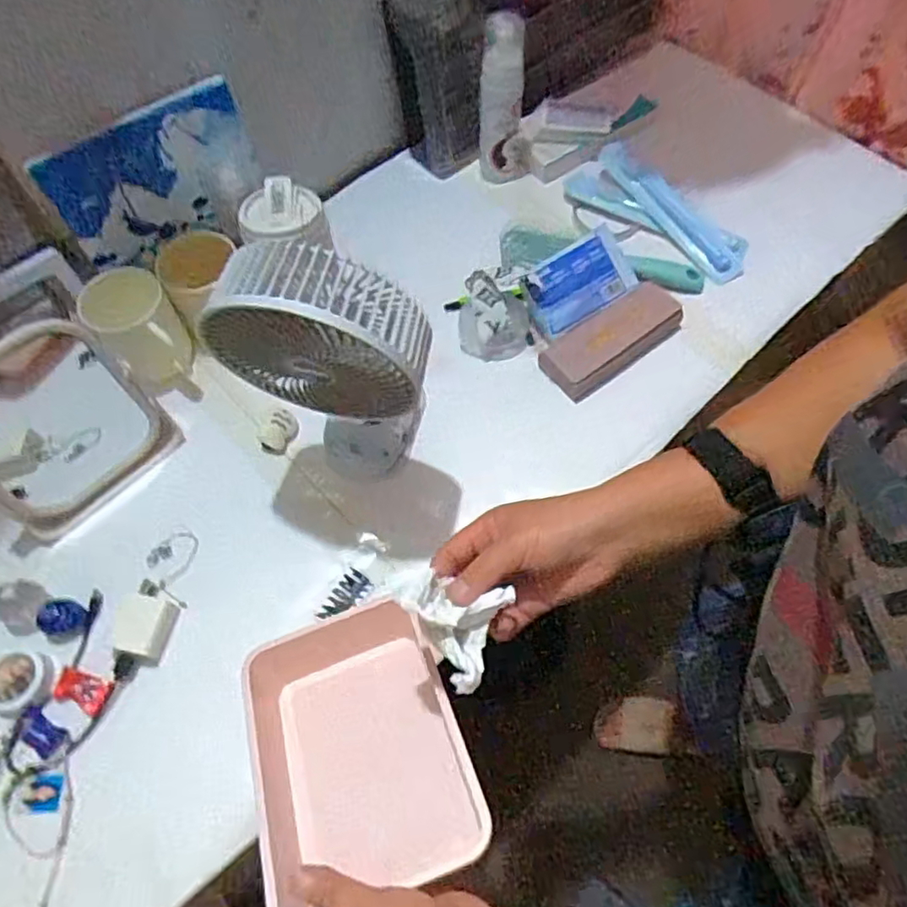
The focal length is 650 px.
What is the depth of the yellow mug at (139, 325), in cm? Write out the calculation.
Edges: (87, 282), (201, 400)
Physical size ≈ 17.2 cm
Apparent size = sqrt((201 - 87)^2 + (400 - 282)^2) = 164 px
Distance = focal length * physical size / apparent size = 650 * 17.2 / 164 = 68.2 cm
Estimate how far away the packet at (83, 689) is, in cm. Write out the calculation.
Edges: (57, 676), (107, 702)
Physical size ≈ 4.9 cm
Apparent size = sqrt((107 - 57)^2 + (702 - 676)^2) = 56 px
Distance = focal length * physical size / apparent size = 650 * 4.9 / 56 = 56.9 cm
